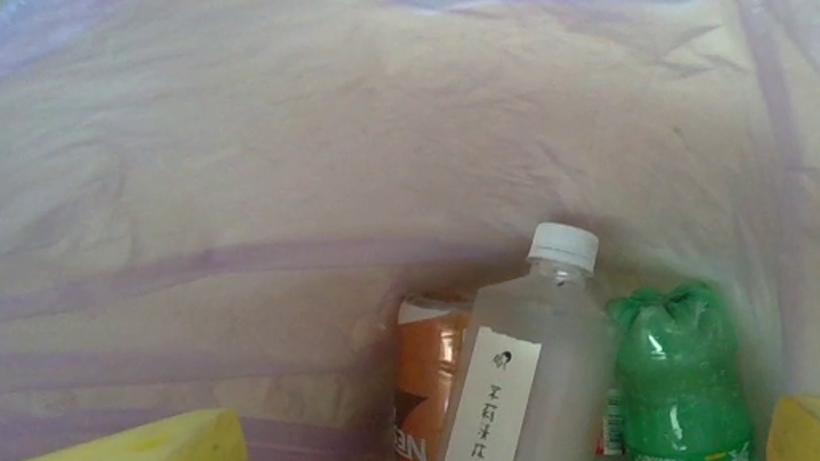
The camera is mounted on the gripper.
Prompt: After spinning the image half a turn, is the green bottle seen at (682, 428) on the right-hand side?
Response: no

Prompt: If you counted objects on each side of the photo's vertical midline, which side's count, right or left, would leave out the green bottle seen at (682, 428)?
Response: left

